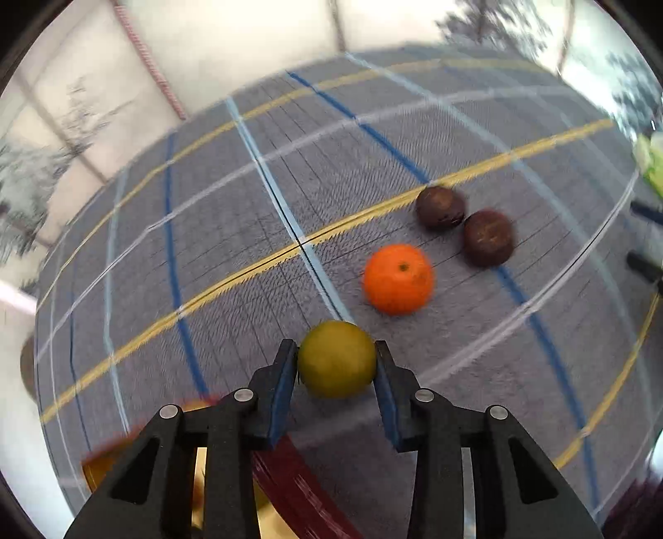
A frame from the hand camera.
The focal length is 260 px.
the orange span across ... 3.8 centimetres.
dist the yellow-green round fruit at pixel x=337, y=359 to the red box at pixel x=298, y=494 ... 6.9 centimetres.
